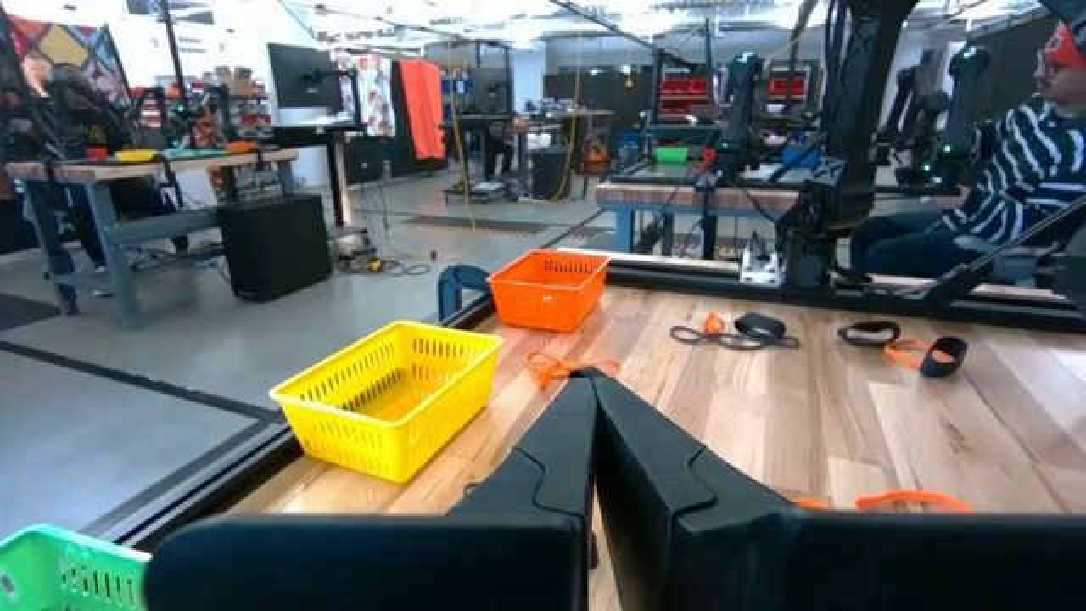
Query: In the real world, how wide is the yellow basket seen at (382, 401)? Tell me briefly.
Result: That'd be about 16.2 cm.
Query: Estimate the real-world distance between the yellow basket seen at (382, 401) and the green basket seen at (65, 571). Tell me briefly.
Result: It's about 23.9 cm.
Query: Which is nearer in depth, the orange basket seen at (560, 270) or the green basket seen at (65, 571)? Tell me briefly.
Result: The green basket, it seems.
